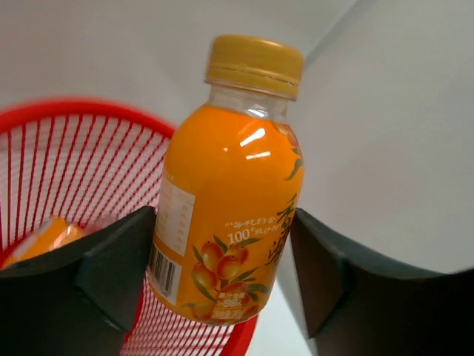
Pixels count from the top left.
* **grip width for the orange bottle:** 0.060m
